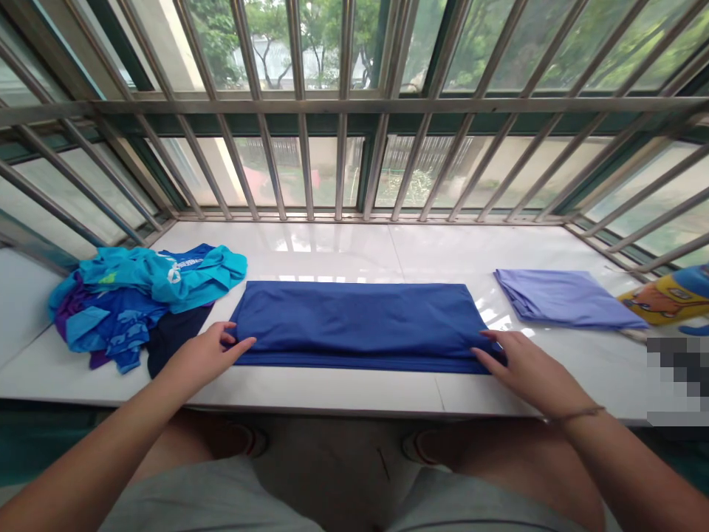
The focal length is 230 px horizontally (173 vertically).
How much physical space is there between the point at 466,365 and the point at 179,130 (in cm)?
97.0

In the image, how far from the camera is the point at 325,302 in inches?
20.73

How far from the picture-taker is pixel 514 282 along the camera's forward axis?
0.64 meters

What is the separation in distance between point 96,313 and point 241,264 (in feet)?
1.03

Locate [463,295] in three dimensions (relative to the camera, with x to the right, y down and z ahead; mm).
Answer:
(255, 93, 587)

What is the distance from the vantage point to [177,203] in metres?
0.77

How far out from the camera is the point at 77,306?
0.42 meters

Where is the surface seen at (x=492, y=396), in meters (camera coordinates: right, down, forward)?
(0.231, 0.293, 0.436)

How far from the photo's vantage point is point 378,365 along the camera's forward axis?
17.70 inches

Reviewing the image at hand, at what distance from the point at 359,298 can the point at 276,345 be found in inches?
8.65

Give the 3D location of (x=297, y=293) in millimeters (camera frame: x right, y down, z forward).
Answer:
(-142, 88, 550)

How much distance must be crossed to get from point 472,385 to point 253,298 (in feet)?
1.61

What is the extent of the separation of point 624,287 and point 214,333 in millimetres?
1052

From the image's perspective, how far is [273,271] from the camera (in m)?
1.13

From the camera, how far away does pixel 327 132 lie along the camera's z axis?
61.1 cm

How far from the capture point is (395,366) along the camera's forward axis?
0.45 meters

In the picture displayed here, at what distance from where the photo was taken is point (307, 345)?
0.45m

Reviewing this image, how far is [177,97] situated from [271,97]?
0.21 m
